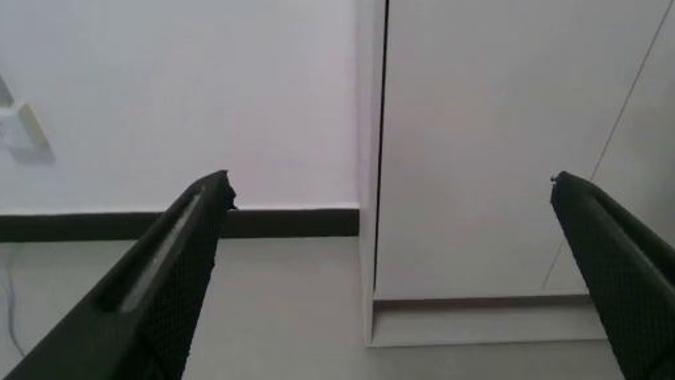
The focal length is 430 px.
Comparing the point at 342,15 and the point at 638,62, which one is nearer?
the point at 638,62

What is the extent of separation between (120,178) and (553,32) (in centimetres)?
60.7

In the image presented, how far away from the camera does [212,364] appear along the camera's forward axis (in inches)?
22.48

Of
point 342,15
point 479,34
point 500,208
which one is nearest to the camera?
point 479,34

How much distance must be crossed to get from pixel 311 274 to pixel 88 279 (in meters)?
0.35

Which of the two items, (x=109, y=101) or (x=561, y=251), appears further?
(x=109, y=101)

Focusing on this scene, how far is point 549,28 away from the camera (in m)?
0.31

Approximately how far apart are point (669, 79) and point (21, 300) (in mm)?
849

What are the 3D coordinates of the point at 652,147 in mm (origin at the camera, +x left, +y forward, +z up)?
(-287, 372, 39)

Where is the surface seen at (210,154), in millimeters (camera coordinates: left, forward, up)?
(186, 636, 52)

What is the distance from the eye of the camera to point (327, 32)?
0.53 meters

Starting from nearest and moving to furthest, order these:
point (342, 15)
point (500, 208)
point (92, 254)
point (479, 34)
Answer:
point (479, 34)
point (500, 208)
point (342, 15)
point (92, 254)

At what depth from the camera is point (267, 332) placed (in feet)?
1.98

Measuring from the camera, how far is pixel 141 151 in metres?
0.63

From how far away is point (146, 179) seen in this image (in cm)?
65.9

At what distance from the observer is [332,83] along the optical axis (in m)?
0.57

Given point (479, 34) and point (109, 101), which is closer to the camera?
point (479, 34)

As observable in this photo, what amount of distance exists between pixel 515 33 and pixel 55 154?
0.63 meters

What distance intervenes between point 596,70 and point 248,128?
0.43 meters

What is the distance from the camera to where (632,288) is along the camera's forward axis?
8.8cm

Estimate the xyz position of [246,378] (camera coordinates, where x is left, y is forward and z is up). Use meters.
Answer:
(0.120, 0.556, -0.246)

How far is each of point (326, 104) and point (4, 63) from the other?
1.339ft

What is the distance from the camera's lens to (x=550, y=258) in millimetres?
470
